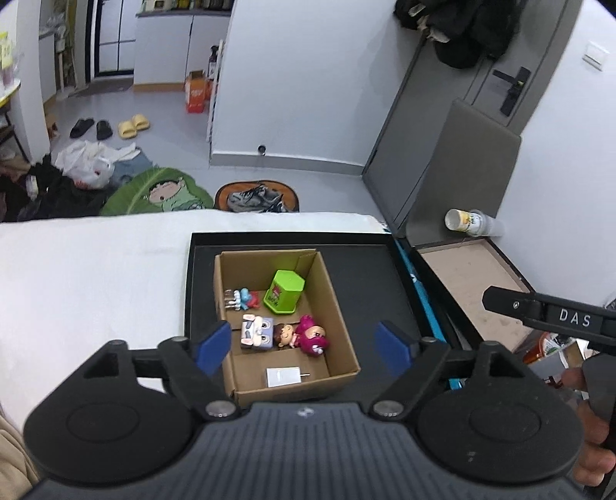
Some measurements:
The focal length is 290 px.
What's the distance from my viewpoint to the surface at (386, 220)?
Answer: 153.9cm.
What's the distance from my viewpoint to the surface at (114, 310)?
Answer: 39.0cm.
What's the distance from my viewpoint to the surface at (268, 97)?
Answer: 127.0cm.
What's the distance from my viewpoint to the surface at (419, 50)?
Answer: 112.5cm.
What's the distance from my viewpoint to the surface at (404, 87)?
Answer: 130.3cm.
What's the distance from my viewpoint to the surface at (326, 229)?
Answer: 62.6cm.
